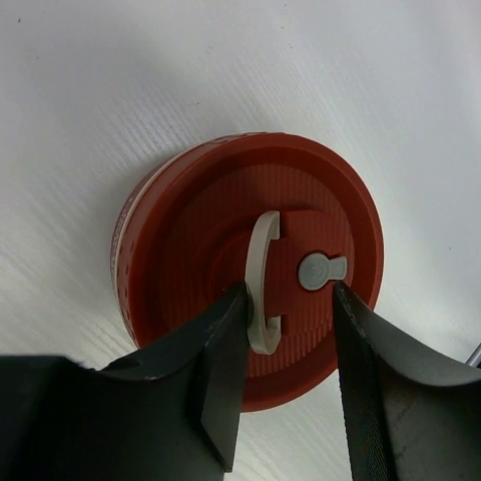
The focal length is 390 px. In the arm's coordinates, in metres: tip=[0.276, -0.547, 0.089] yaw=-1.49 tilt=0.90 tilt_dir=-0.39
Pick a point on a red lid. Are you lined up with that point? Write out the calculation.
Red lid: at (189, 215)
Where the gripper would land if it went straight down: (282, 289)
Error right in the image ≈ -0.036 m
Error up in the image ≈ 0.030 m
Image right, in the arm's axes = (cos(yaw), sin(yaw)) = (cos(-1.49), sin(-1.49)) = (0.081, -0.997)
Image up, in the arm's axes = (-sin(yaw), cos(yaw)) = (0.997, 0.081)
Move = error right * image right + error up * image up = -0.036 * (0.081, -0.997) + 0.030 * (0.997, 0.081) = (0.027, 0.038) m
Target = tip + move = (0.276, -0.547) + (0.027, 0.038) = (0.303, -0.509) m
Distance to move = sqrt(0.027^2 + 0.038^2) = 0.047 m
Lined up (within 0.02 m)? 0.047 >= 0.02, so no
